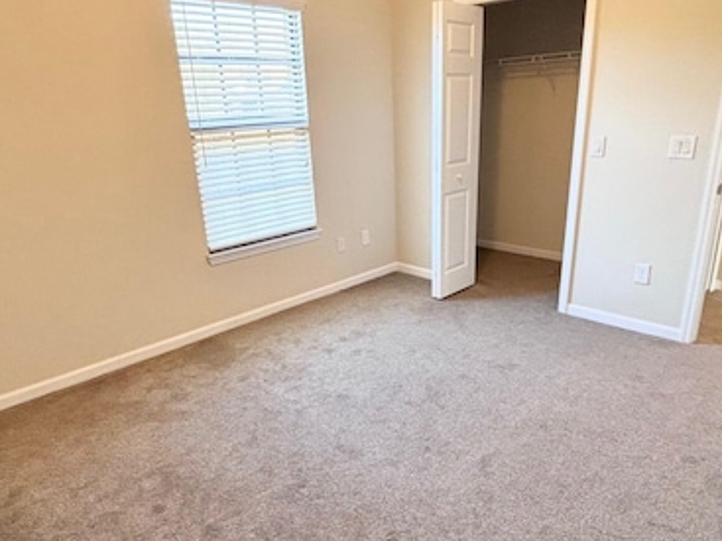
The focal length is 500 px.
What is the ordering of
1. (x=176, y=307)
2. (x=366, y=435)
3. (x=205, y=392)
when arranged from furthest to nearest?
(x=176, y=307) → (x=205, y=392) → (x=366, y=435)

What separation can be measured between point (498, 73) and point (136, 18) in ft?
10.8

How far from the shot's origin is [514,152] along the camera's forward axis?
16.0ft

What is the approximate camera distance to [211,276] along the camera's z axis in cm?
324

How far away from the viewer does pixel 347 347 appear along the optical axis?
3.06 m

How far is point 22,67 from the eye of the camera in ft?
7.84

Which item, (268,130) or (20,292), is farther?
(268,130)

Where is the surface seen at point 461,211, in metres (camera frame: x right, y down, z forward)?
(0.77, -0.44, 3.80)

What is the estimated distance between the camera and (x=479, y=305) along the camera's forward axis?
11.9 feet

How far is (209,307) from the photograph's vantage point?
3265 millimetres

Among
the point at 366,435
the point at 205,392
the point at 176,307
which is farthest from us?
the point at 176,307

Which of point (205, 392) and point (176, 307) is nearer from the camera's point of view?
point (205, 392)

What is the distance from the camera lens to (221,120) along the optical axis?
10.2 feet

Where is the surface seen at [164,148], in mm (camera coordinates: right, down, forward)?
(-1109, -682, 2888)

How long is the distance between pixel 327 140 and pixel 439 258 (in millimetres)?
1184

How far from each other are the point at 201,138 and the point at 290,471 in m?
2.00

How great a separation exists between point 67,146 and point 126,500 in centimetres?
174

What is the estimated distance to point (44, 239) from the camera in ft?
8.44

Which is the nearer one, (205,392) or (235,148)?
(205,392)

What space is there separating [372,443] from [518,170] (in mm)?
3535

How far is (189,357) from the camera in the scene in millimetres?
3024

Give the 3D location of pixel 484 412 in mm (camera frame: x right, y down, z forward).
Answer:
(593, 680, 2336)

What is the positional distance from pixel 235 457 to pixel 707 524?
1.78m
